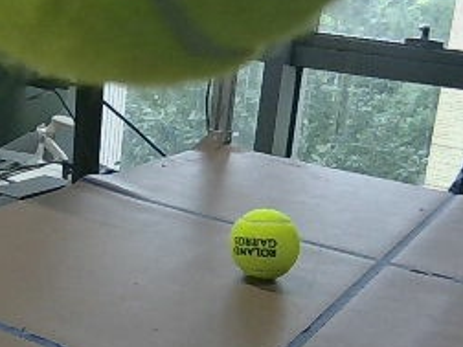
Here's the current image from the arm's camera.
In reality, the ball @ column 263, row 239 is 6.4 cm wide.
